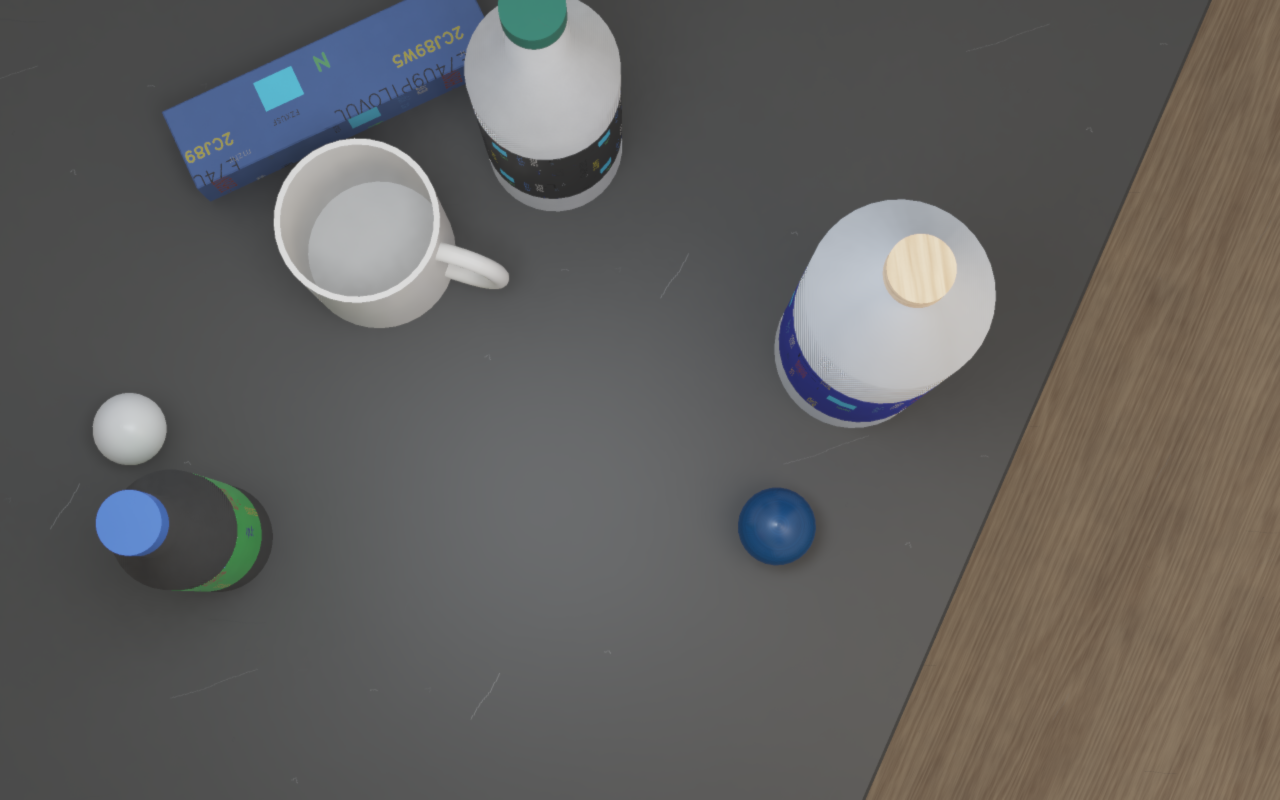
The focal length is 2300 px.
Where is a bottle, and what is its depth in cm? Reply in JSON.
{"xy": [186, 532], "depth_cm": 110.7}
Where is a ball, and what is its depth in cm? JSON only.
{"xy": [776, 526], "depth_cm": 124.1}
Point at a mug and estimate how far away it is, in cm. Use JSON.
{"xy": [372, 235], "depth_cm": 129.4}
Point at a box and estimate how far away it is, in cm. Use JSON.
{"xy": [323, 93], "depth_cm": 126.4}
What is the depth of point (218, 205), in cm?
130.0
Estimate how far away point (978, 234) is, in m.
1.300
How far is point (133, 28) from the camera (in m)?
1.309
